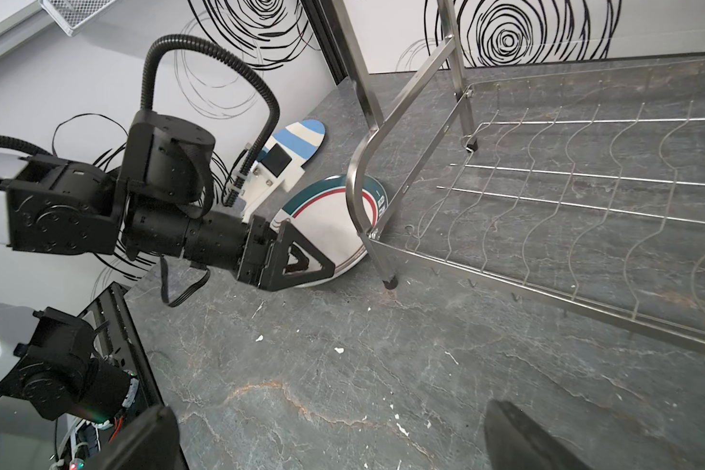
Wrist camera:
- fingers to the steel dish rack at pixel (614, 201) how far
Answer in a sentence.
- The distance separating the steel dish rack from the fingertips is 37.1 centimeters.
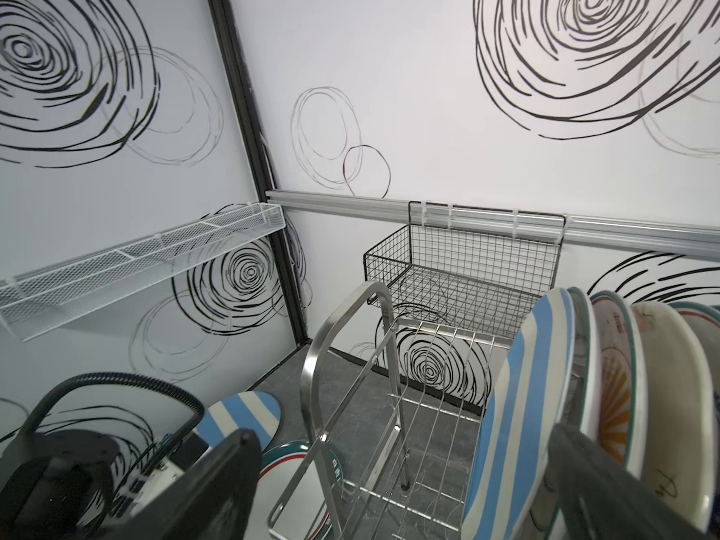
- fingers to the striped plate at pixel (528, 394) how far
Answer in a sentence.
- The distance separating the striped plate at pixel (528, 394) from the fingertips is 15.8 centimeters.
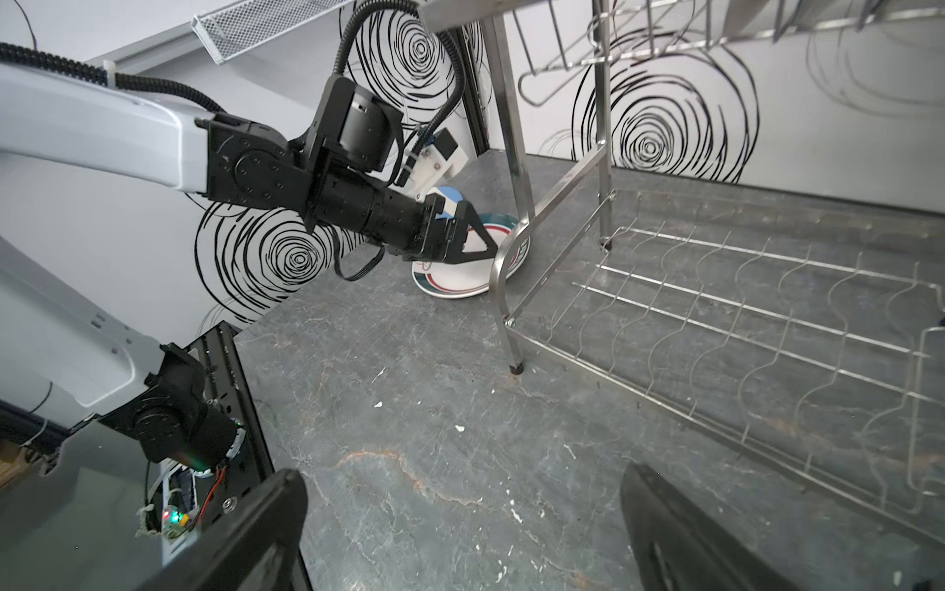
- fingers to the steel dish rack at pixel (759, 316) how far
Answer in a sentence.
- The distance separating the steel dish rack from the fingertips is 40.7 centimeters.
